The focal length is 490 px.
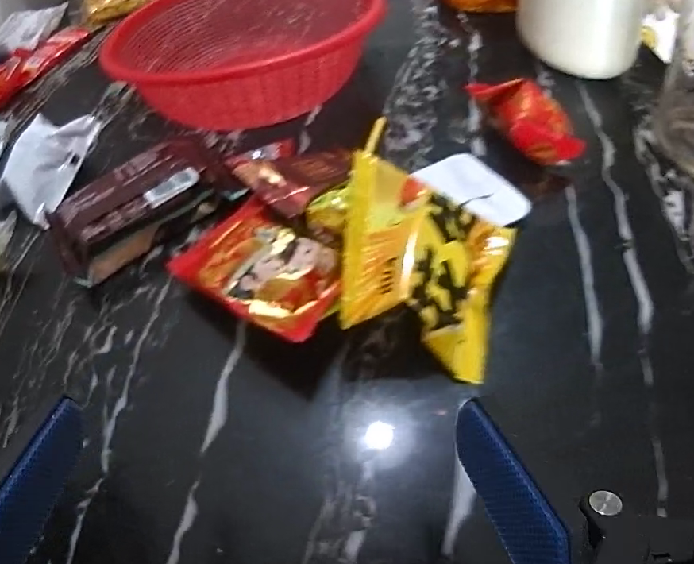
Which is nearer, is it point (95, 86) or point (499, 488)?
point (499, 488)

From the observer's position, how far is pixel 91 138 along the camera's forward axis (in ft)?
0.863

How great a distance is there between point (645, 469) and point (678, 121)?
200 millimetres

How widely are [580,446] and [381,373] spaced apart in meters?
0.085

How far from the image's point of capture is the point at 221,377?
0.189 m

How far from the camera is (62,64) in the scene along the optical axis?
36.9 cm

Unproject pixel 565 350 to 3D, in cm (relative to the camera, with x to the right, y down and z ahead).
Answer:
(9.2, 2.9, 19.0)

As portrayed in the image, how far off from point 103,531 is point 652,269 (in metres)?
0.268

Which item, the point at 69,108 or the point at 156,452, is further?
the point at 69,108

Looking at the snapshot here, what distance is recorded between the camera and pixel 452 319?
17.2 cm

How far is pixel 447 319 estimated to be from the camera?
17.1cm

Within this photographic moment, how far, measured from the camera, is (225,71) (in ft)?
0.691

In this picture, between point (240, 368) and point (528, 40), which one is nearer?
point (240, 368)

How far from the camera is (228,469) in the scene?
167 millimetres

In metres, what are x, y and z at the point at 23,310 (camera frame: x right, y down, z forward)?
(-0.163, 0.017, 0.210)

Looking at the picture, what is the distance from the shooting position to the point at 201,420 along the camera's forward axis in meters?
0.178

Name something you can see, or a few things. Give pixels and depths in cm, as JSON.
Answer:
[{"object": "yellow packet", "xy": [440, 266], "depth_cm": 17.5}]

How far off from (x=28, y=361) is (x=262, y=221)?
13.0 centimetres
